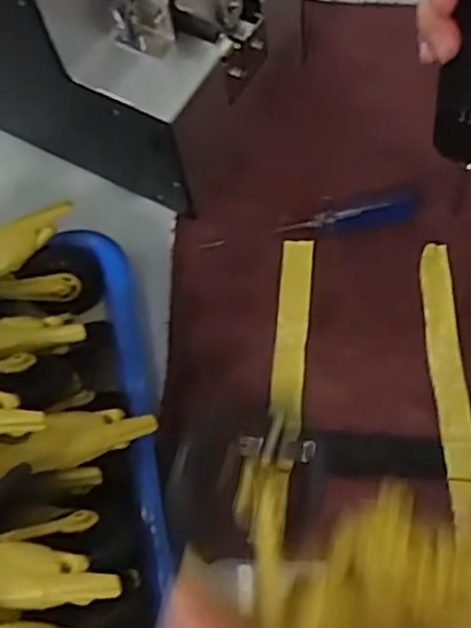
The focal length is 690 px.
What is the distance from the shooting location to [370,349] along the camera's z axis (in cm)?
34.0

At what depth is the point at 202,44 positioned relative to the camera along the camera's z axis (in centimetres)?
33.6

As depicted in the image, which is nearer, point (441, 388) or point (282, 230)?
point (441, 388)

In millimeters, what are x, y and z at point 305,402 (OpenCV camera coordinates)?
(34, 44, 331)

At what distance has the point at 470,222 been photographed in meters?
0.36

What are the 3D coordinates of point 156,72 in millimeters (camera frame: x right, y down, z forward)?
(-35, -110, 331)

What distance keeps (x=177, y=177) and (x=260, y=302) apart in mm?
74

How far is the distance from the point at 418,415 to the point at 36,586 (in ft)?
0.61

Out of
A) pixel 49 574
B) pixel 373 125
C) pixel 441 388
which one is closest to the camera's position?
pixel 49 574

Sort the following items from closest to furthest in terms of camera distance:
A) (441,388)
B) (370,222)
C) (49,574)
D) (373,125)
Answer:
(49,574) < (441,388) < (370,222) < (373,125)

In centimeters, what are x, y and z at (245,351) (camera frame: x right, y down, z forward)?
(0.6, 2.0, 34.5)

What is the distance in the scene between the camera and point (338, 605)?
16.0 cm

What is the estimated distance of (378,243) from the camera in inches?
14.31

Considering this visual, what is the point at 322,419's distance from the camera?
326 mm

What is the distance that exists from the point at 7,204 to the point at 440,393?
27.2 centimetres

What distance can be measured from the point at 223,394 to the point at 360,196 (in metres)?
0.13

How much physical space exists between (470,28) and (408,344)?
144 millimetres

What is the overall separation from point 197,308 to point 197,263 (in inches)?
1.03

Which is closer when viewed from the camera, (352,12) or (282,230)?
(282,230)

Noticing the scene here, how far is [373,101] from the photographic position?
1.336ft

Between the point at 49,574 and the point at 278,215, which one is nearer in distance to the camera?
the point at 49,574

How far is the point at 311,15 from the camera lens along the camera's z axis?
1.420ft

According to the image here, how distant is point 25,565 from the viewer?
0.23m
